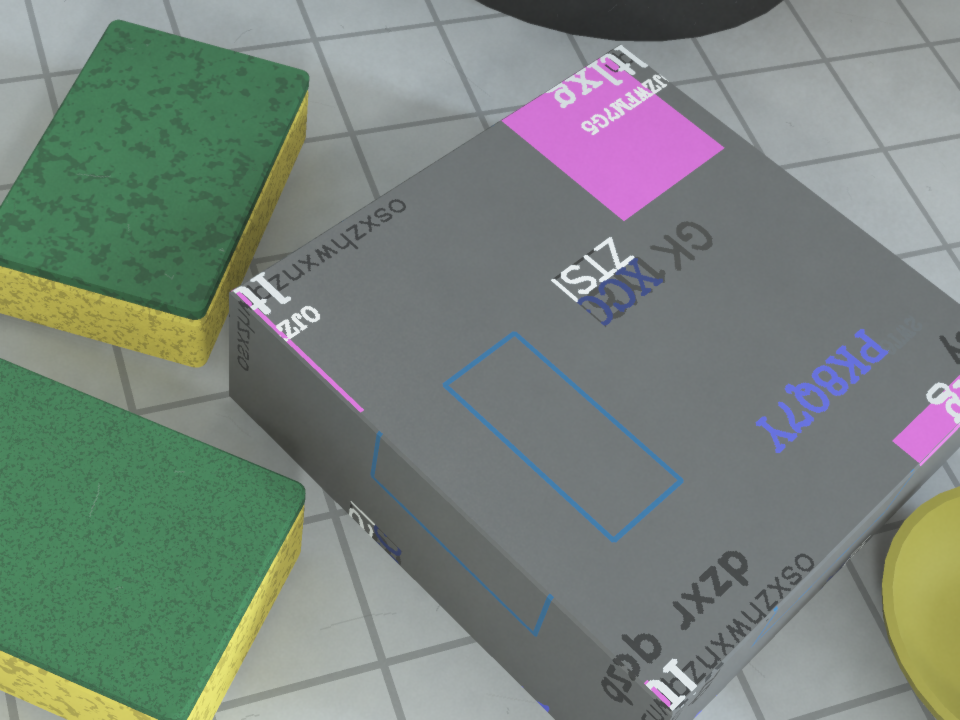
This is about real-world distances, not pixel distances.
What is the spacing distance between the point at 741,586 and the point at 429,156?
0.20 meters

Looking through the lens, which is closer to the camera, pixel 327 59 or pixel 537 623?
pixel 537 623

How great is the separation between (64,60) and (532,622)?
268 millimetres

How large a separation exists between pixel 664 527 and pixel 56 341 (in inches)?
7.57

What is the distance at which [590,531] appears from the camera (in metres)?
0.36

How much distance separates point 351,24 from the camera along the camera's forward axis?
53.5 centimetres

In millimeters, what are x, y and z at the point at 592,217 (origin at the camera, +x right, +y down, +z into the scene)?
(33, -42, 426)

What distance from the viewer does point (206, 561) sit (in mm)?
364

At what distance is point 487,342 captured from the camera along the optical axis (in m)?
0.40

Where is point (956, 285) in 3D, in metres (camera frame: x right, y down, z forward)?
(0.164, -0.026, 0.502)

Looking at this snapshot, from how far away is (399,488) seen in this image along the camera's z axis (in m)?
0.38

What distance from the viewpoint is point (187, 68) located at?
46.7 centimetres

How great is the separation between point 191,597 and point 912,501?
22.2 centimetres

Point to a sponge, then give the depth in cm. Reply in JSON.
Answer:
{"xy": [151, 192], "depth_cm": 43.6}

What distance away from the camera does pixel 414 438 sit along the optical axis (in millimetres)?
374

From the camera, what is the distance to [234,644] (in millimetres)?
365

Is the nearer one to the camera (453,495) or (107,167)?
(453,495)
